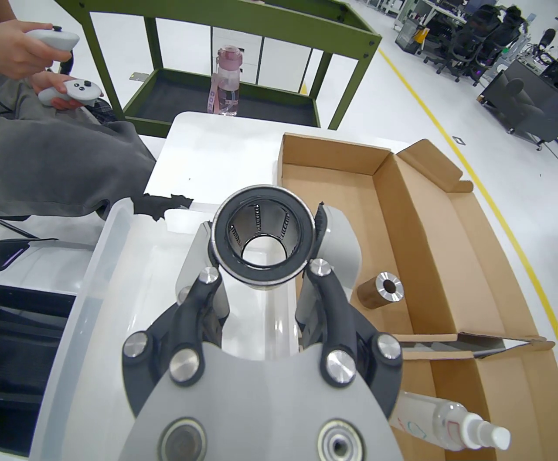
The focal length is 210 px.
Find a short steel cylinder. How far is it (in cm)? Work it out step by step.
Position in the image: (379, 289)
Edges: (357, 298), (401, 283)
Size in pixels = sqrt((401 - 357)**2 + (298 - 283)**2) = 46 px
Real size ~ 6.2 cm
Depth = focal length * real size / size in pixels = 210 * 6.2 / 46 = 28.3 cm
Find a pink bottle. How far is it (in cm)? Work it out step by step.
Position in the image: (226, 83)
Edges: (212, 78), (239, 81)
Size in pixels = sqrt((239 - 212)**2 + (81 - 78)**2) = 27 px
Real size ~ 9.4 cm
Depth = focal length * real size / size in pixels = 210 * 9.4 / 27 = 73.1 cm
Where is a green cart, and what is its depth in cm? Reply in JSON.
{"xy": [245, 26], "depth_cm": 42.2}
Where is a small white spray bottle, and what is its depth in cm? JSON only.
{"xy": [440, 425], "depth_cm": 15.6}
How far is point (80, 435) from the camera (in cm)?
18.8
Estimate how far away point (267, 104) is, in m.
0.85
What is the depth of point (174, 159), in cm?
39.5
